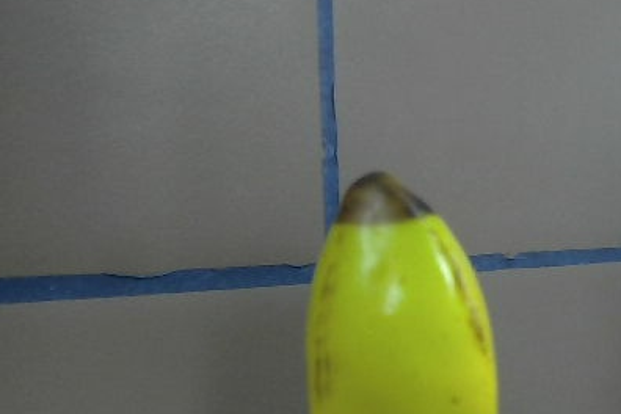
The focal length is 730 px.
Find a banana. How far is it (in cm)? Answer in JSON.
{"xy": [402, 369], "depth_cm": 14.1}
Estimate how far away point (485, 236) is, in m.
0.44
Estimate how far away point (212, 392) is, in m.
0.32
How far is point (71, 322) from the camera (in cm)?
29.1
